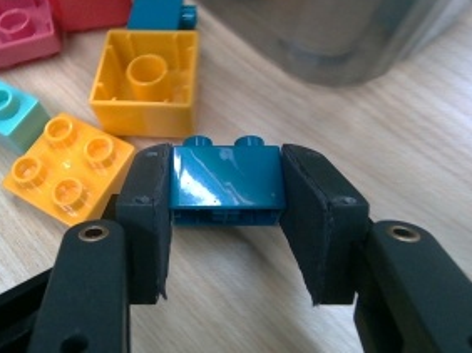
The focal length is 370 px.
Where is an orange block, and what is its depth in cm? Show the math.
Location: (67, 173)
Opposite edges: (46, 211), (95, 129)
Size in the image = √((95 - 46)² + (211 - 129)²) = 96 px
True size ≈ 3.0 cm
Distance from the camera = focal length · true size / size in the image = 370 · 3.0 / 96 = 11.6 cm
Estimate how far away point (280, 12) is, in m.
0.117
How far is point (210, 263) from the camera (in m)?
0.109
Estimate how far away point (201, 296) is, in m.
0.104
